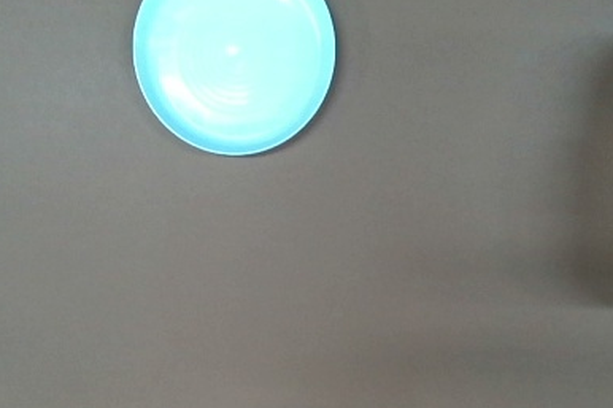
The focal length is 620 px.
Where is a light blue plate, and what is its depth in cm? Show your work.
Location: (232, 35)
Edge pixels: (134, 48), (334, 48)
Span in pixels = 334 - 134 = 200 px
Actual span ~ 18.4 cm
Depth = focal length * actual span / span in pixels = 620 * 18.4 / 200 = 57.0 cm
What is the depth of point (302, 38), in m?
0.565
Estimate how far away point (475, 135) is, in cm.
58.5
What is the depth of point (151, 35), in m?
0.564
